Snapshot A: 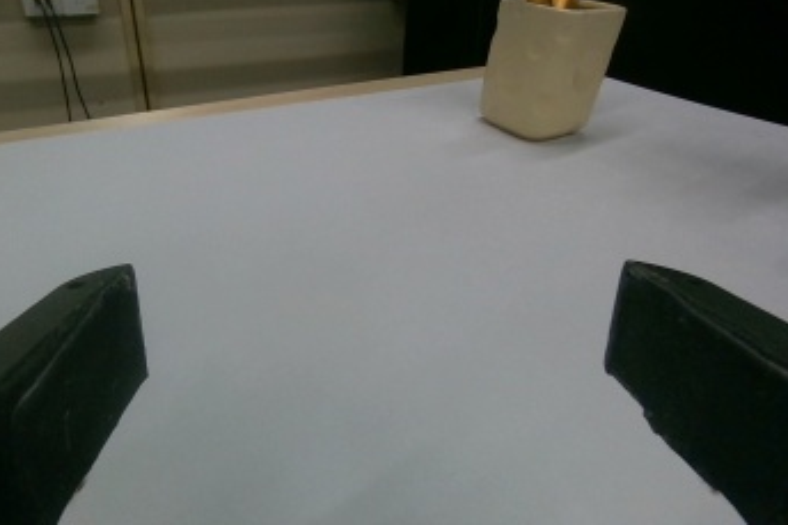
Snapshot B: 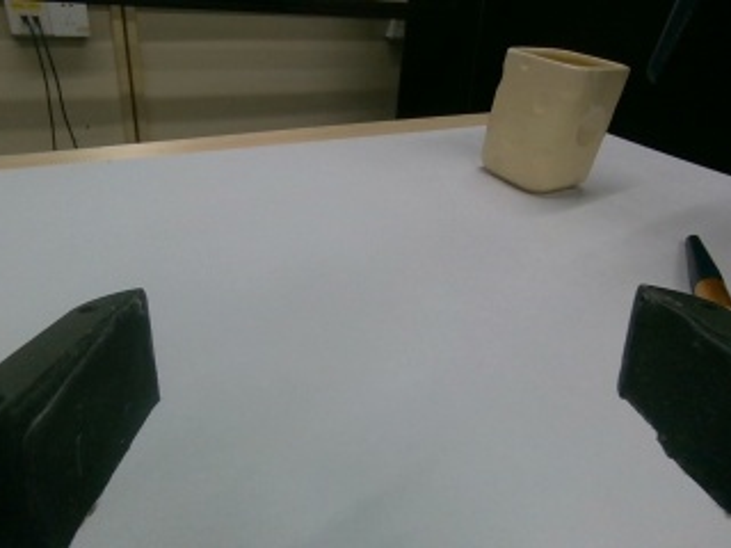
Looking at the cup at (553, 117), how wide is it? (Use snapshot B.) 3.9 inches
